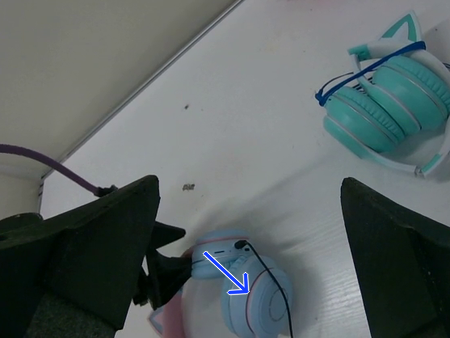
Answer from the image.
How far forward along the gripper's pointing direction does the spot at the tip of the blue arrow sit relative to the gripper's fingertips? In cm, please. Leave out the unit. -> 1
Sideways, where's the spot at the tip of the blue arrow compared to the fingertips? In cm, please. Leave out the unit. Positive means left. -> +1
